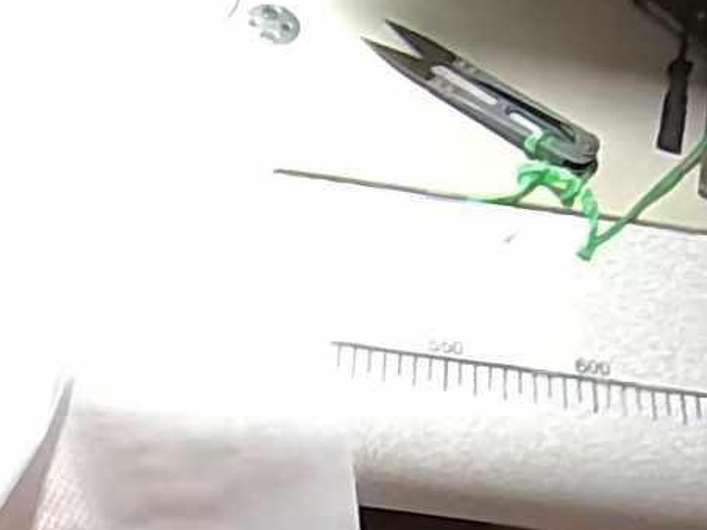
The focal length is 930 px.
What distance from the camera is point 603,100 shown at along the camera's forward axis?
38.1 centimetres

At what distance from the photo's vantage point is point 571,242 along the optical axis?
340 millimetres

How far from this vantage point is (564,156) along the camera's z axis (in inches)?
13.83

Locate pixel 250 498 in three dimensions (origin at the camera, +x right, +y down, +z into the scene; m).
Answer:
(-0.033, 0.076, 0.300)

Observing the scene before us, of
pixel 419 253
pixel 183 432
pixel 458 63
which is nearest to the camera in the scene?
pixel 183 432

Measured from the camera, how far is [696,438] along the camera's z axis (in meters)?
0.308

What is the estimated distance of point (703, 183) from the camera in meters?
0.362

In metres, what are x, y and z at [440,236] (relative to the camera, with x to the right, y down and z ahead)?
(0.031, -0.010, 0.335)

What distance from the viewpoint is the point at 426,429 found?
29.8cm

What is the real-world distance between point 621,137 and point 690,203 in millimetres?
36

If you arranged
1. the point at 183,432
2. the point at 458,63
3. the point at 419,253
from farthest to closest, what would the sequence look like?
the point at 458,63 > the point at 419,253 > the point at 183,432

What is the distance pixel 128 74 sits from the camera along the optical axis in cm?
32.7

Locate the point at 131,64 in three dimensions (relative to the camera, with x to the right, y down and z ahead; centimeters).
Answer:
(-7.9, -7.2, 32.9)

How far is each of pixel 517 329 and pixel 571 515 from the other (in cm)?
6.3

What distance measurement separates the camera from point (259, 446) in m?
0.294

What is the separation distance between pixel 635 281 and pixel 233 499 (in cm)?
16.0

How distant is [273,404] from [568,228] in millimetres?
127

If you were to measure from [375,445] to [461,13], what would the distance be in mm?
195

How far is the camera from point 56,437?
28.8 cm

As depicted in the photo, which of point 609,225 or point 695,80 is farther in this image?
point 695,80

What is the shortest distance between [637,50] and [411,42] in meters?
0.095

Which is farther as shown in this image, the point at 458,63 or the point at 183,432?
the point at 458,63

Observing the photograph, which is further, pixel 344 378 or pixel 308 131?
pixel 308 131
